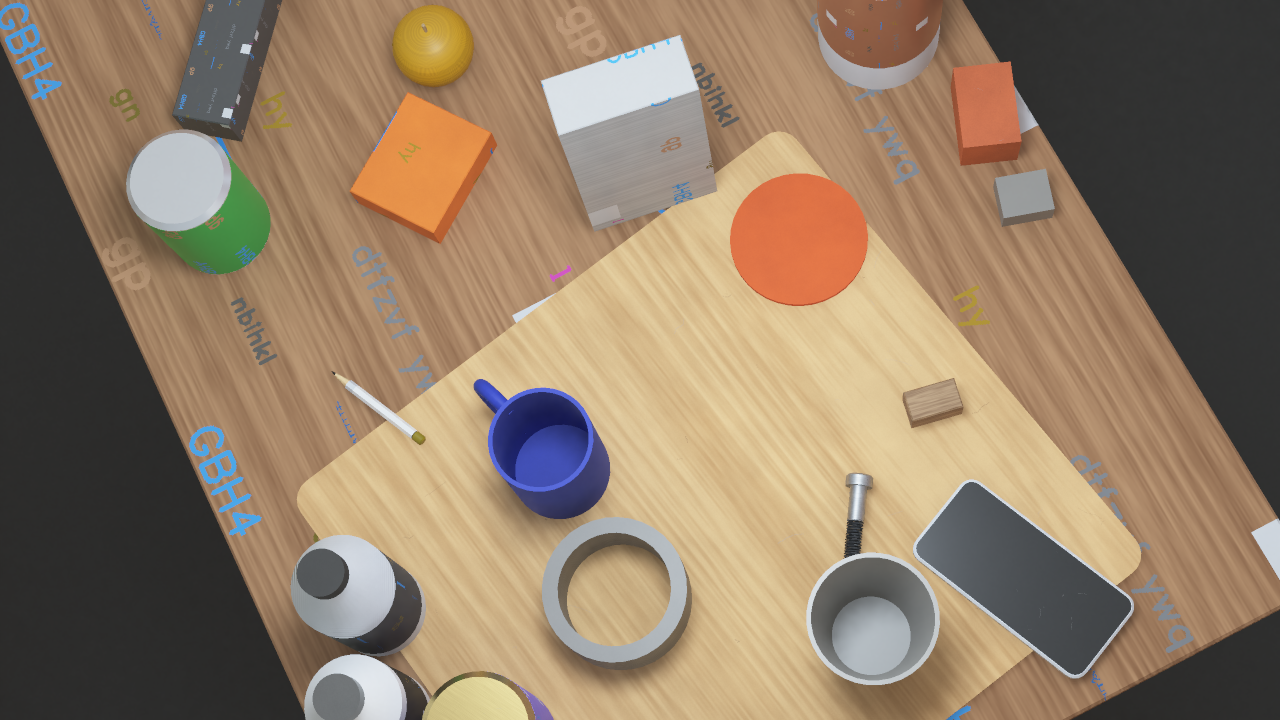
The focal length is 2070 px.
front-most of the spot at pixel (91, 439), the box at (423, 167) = box at (423, 167)
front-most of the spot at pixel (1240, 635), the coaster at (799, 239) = coaster at (799, 239)
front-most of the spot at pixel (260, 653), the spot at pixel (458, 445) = spot at pixel (458, 445)
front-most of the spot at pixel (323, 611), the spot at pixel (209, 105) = spot at pixel (323, 611)
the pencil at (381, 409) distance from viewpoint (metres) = 1.47
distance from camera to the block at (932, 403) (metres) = 1.41
